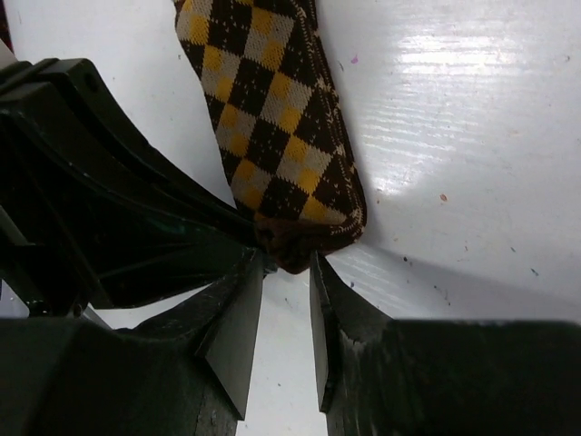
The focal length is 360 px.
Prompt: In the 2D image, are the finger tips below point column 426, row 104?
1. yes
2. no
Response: 1

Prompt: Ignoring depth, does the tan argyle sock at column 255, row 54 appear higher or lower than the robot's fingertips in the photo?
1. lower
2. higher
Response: 2

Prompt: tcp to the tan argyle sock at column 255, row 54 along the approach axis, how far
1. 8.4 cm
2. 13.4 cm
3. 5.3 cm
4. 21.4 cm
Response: 1

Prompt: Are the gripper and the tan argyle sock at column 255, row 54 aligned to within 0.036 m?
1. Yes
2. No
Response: 2

